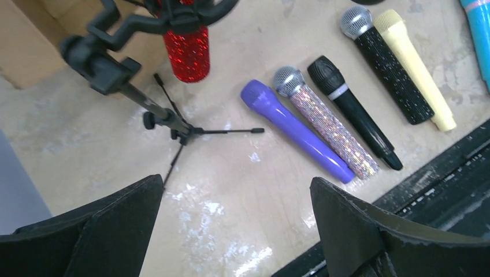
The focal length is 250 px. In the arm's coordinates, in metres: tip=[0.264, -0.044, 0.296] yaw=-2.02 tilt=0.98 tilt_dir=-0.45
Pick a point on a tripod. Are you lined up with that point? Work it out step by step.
Tripod: at (107, 73)
Spot straight below the gripper: (242, 177)
Gap right in the picture: about -0.065 m
Gap up in the picture: about 0.054 m
Picture right, in the arm's axes = (cos(yaw), sin(yaw)) = (cos(-2.02), sin(-2.02)) = (-0.434, -0.901)
Picture up, in the arm's axes = (-sin(yaw), cos(yaw)) = (0.901, -0.434)
Move = gap right * picture right + gap up * picture up = -0.065 * (-0.434, -0.901) + 0.054 * (0.901, -0.434) = (0.077, 0.035) m
New position = tip + move = (0.264, -0.044) + (0.077, 0.035) = (0.341, -0.009) m
Length of the move = sqrt(0.077^2 + 0.035^2) = 0.085 m
Lined up (within 0.02 m)? 0.085 >= 0.02, so no
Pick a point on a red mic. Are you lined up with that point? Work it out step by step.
Red mic: at (188, 46)
Spot straight below the gripper: (242, 177)
Gap right in the picture: about -0.044 m
Gap up in the picture: about 0.111 m
Picture right, in the arm's axes = (cos(yaw), sin(yaw)) = (cos(-2.02), sin(-2.02)) = (-0.434, -0.901)
Picture up, in the arm's axes = (-sin(yaw), cos(yaw)) = (0.901, -0.434)
Move = gap right * picture right + gap up * picture up = -0.044 * (-0.434, -0.901) + 0.111 * (0.901, -0.434) = (0.119, -0.009) m
New position = tip + move = (0.264, -0.044) + (0.119, -0.009) = (0.383, -0.053) m
Length of the move = sqrt(0.119^2 + (-0.009)^2) = 0.119 m
Lined up (within 0.02 m)? 0.119 >= 0.02, so no
